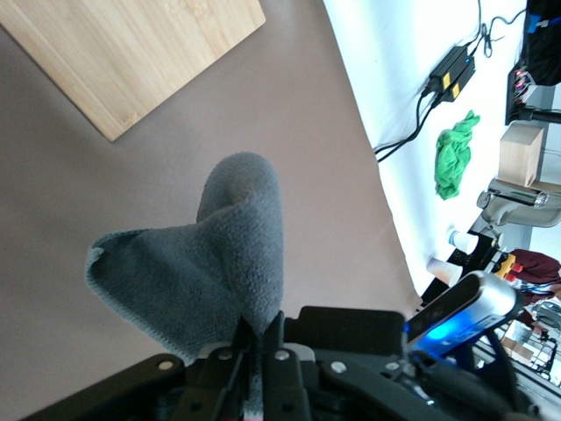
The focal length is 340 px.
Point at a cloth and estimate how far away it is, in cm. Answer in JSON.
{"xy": [452, 149], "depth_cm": 91.2}
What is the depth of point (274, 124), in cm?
51.1
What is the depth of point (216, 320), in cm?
15.3
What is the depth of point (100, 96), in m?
0.344
